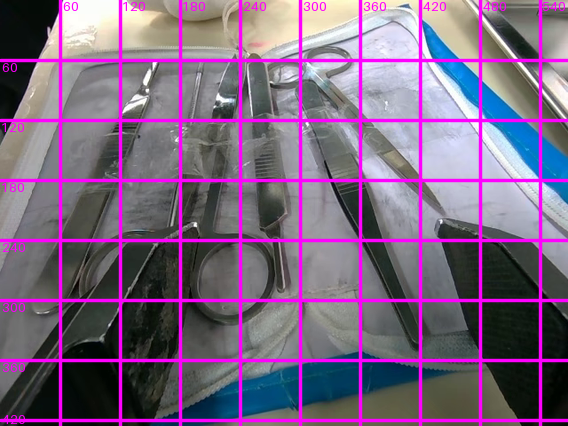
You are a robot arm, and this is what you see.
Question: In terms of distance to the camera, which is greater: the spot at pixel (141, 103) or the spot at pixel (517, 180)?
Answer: the spot at pixel (141, 103)

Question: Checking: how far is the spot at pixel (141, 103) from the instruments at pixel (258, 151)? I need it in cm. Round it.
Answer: approx. 6 centimeters

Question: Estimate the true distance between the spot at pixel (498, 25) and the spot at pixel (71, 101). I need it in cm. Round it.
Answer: approx. 21 centimeters

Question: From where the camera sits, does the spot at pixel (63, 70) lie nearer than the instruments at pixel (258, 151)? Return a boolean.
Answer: false

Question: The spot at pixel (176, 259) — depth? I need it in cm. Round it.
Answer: approx. 9 centimeters

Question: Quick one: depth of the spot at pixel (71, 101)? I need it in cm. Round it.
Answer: approx. 16 centimeters

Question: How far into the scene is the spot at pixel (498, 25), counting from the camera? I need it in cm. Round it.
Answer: approx. 17 centimeters

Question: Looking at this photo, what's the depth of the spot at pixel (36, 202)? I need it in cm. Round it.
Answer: approx. 12 centimeters

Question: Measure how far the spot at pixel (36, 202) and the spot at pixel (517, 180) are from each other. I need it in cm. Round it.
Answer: approx. 16 centimeters

